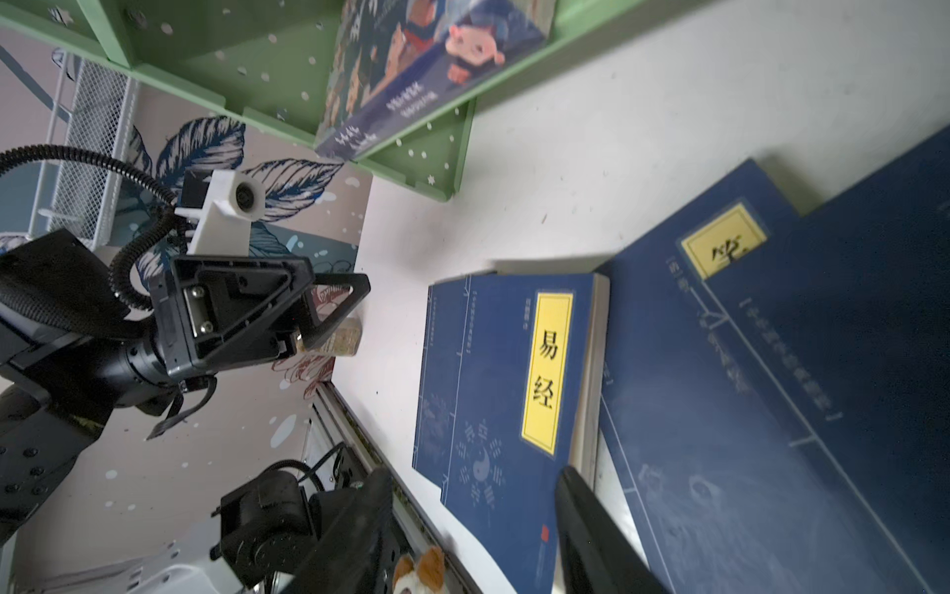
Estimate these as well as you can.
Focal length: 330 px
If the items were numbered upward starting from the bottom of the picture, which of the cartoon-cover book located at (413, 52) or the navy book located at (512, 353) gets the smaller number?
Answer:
the navy book
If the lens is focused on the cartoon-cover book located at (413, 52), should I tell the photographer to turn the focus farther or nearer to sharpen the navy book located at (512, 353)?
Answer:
farther
